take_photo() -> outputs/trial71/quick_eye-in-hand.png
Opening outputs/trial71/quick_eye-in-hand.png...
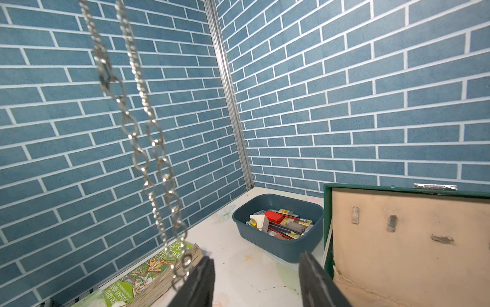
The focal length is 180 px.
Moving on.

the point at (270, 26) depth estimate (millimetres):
619
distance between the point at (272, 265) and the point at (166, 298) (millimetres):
247
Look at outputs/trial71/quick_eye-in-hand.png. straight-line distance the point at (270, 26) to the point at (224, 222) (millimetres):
649
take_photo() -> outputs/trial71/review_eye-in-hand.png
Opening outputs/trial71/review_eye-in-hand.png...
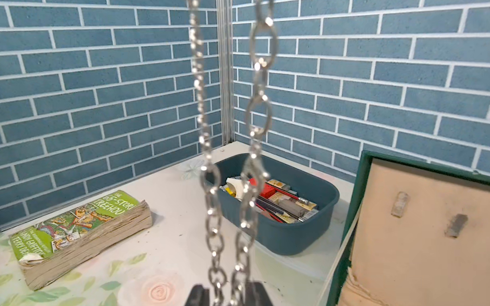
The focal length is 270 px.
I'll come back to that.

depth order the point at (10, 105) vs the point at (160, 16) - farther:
point at (160, 16)
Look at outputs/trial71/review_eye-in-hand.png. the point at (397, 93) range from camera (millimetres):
552
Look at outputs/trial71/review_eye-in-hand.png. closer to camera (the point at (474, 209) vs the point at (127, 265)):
point at (474, 209)
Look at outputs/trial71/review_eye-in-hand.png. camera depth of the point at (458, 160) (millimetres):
518
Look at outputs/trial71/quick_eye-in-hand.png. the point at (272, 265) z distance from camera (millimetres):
410
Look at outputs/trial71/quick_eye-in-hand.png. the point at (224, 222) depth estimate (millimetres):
640
